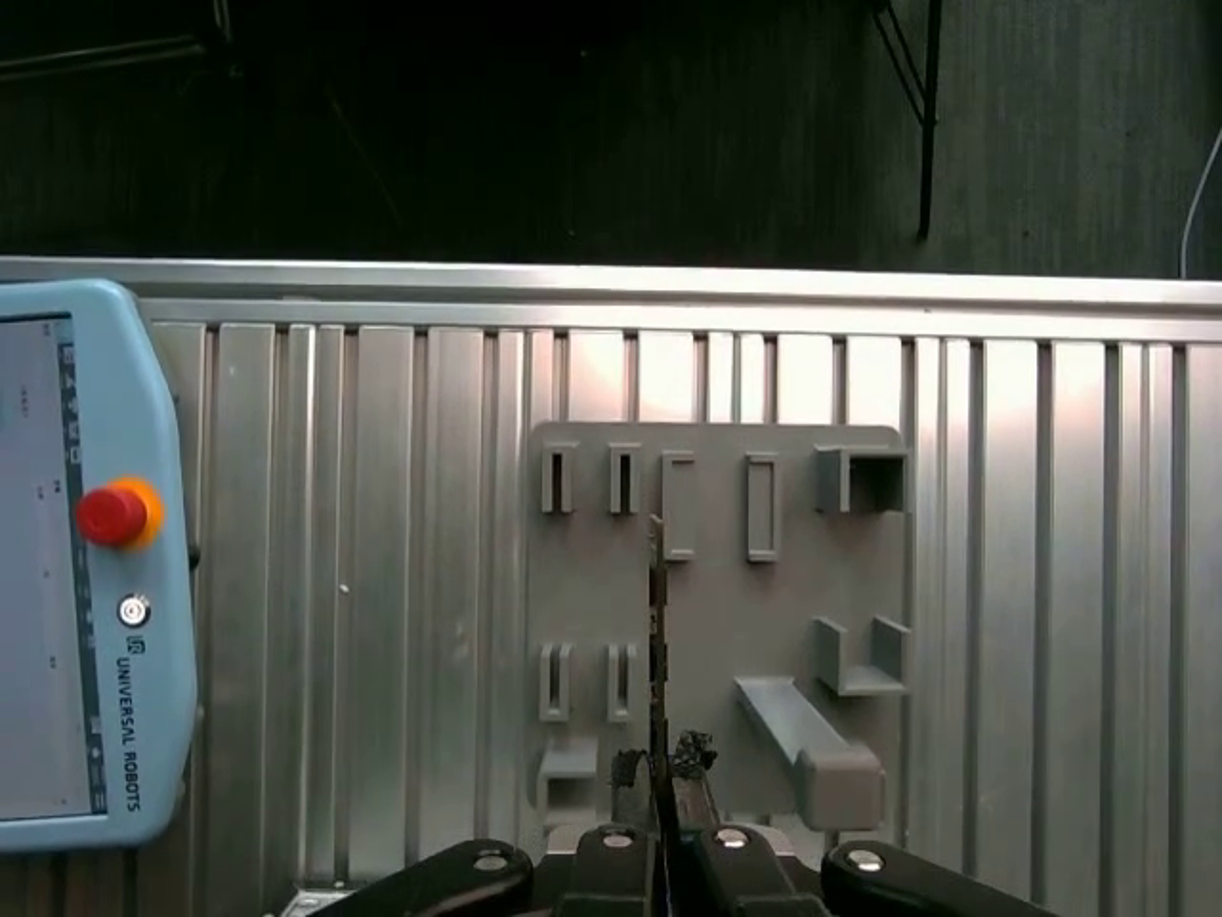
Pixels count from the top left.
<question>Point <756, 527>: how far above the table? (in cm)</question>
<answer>1.5</answer>
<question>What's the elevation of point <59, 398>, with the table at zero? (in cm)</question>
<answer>3.7</answer>
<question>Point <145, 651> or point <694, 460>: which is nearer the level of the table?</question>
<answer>point <694, 460></answer>
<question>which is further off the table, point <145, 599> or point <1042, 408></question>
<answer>point <145, 599></answer>
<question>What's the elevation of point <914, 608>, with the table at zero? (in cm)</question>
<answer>0.0</answer>
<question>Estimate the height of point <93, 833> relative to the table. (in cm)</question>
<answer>3.8</answer>
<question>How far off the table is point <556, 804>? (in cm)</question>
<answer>3.4</answer>
